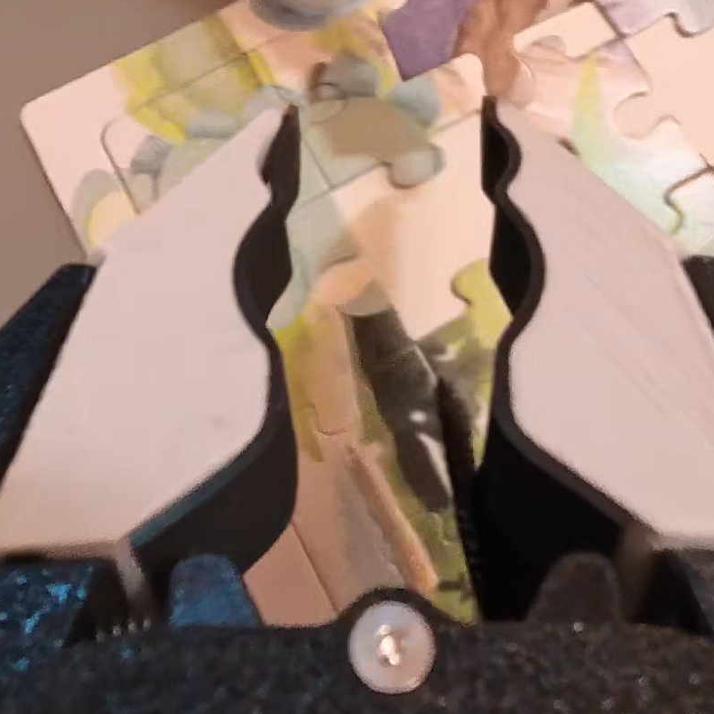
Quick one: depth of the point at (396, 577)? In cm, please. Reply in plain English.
The z-distance from the camera to the point at (396, 577) is 19.0 cm.

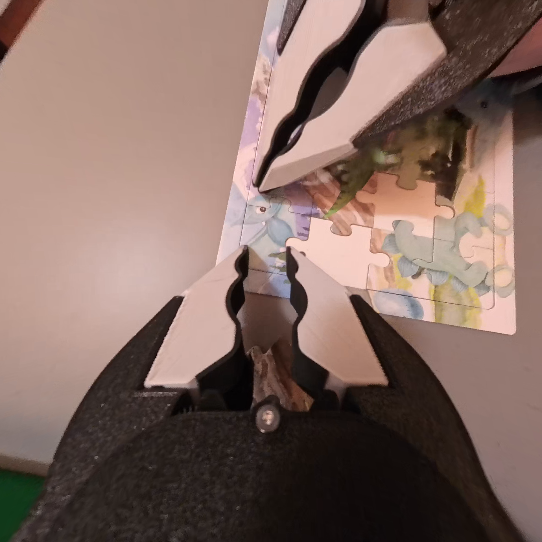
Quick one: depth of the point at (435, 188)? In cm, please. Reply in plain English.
The z-distance from the camera to the point at (435, 188) is 17.5 cm.

